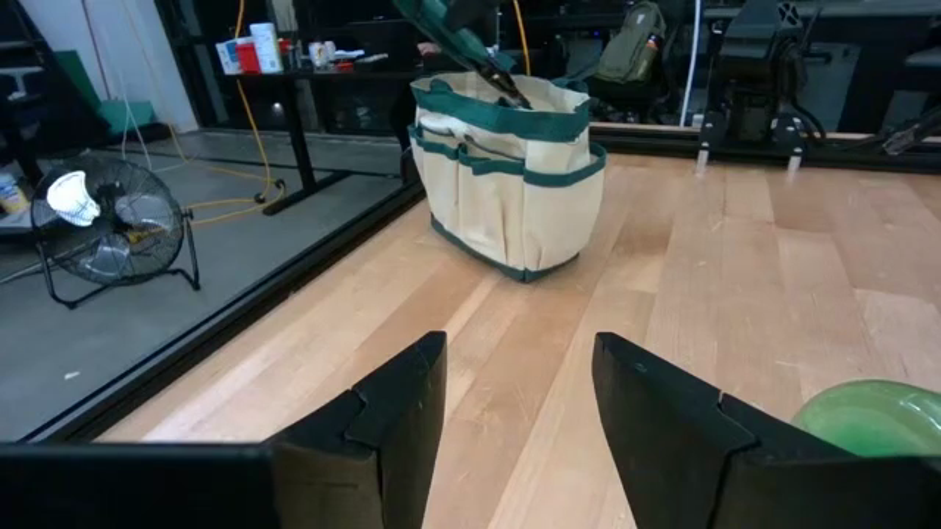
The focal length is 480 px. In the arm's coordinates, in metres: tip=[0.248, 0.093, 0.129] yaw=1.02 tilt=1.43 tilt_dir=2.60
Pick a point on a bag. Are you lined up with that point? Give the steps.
Bag: at (510, 166)
Where the gripper would land if lowered vertically: below the image
Offset right in the image ≈ 0.014 m
Offset up in the image ≈ 0.254 m
Image right, in the arm's axes = (cos(yaw), sin(yaw)) = (cos(1.02), sin(1.02)) = (0.523, 0.852)
Image up, in the arm's axes = (-sin(yaw), cos(yaw)) = (-0.852, 0.523)
Move = offset right · image right + offset up · image up = 0.014 · (0.523, 0.852) + 0.254 · (-0.852, 0.523) = (-0.209, 0.145) m
Goal = tip + move = (0.248, 0.093) + (-0.209, 0.145) = (0.039, 0.238) m
Distance to move = √((-0.209)² + 0.145²) = 0.254 m
Lined up (within 0.02 m)? 0.254 ≥ 0.02, so no
